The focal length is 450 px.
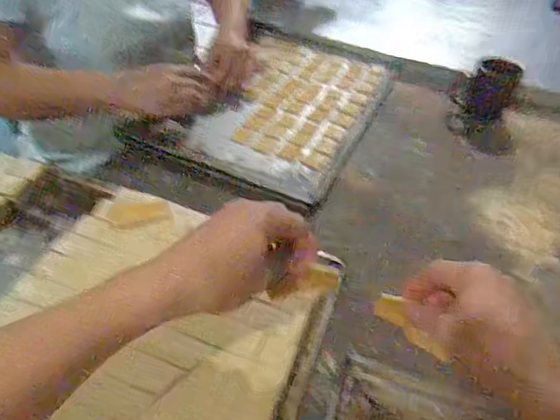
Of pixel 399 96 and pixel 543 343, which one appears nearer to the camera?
pixel 543 343

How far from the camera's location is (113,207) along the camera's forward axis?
513 mm

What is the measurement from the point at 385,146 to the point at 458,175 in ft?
0.372

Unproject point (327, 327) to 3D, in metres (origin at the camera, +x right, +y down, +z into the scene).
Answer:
(0.047, 0.118, 0.451)

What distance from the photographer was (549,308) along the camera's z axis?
0.501m

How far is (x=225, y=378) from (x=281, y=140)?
0.389 meters

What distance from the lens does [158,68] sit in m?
0.716

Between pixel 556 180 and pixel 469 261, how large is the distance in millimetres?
248

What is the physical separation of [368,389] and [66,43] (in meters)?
0.660

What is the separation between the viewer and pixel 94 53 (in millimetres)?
727

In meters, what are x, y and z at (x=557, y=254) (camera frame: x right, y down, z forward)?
(0.330, 0.053, 0.543)

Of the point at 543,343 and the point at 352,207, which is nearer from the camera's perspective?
the point at 543,343

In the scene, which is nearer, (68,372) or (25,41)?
(68,372)

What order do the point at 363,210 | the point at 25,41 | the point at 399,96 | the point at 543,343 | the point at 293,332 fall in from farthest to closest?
1. the point at 399,96
2. the point at 25,41
3. the point at 363,210
4. the point at 543,343
5. the point at 293,332

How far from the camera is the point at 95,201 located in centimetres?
51.6

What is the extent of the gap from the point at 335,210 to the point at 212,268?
29.5 cm

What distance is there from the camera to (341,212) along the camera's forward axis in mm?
582

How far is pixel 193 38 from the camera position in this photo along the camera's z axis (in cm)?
85.9

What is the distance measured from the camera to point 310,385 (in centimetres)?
40.7

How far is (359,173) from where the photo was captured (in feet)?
2.086

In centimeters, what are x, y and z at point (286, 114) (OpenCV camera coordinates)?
(1.1, -15.4, 72.7)

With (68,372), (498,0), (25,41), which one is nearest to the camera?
(68,372)

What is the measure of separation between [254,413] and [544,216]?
0.471 meters
